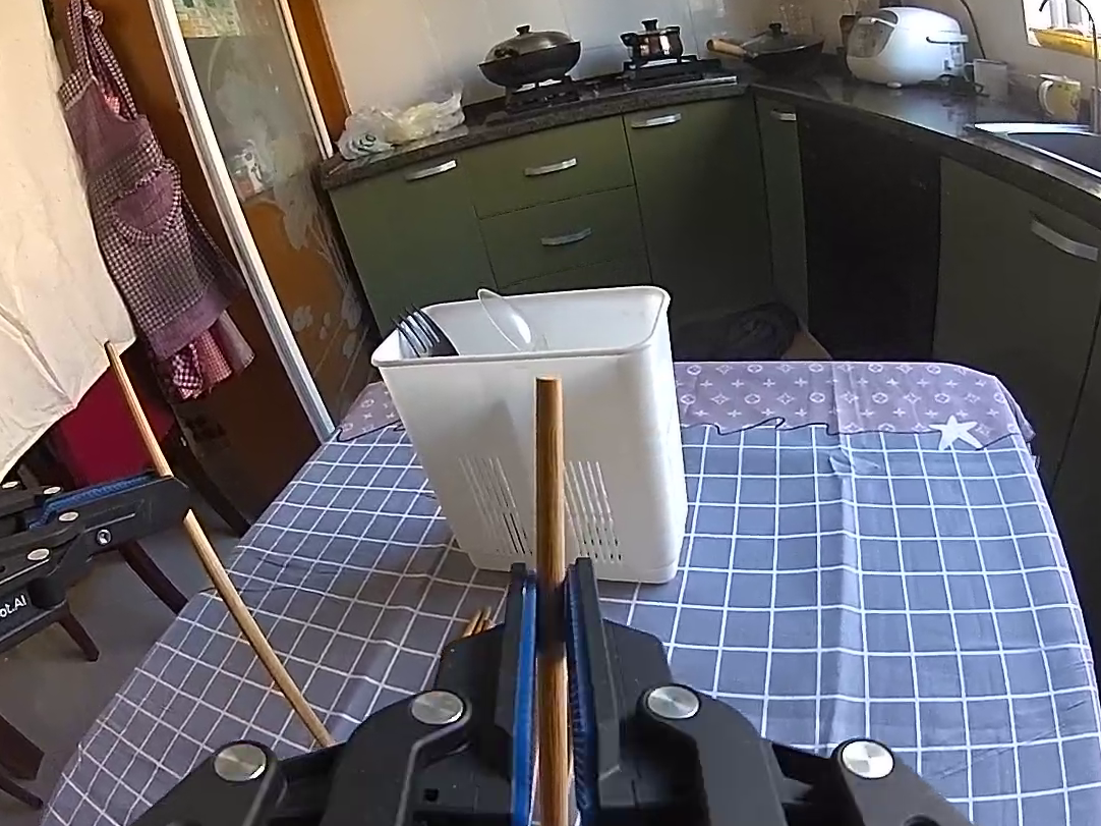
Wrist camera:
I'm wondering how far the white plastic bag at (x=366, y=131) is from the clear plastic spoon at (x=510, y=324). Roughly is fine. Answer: 1796 mm
